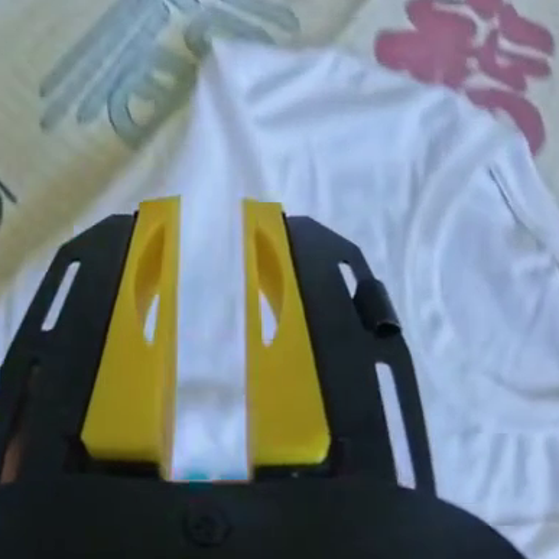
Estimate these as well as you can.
How far is point x=80, y=182 from where the picture was taken?
=> 10.3 in.
What is the depth value of point x=519, y=208?
=> 10.0 in.
Check if point x=237, y=306 is closer to camera than point x=273, y=447.
=> No.
Looking at this photo, what's the depth of point x=218, y=363?
=> 10.2 in.
Depth to point x=276, y=133, please.
=> 10.2 in.
What is the distance between the camera and point x=237, y=442?
=> 10.2 in.
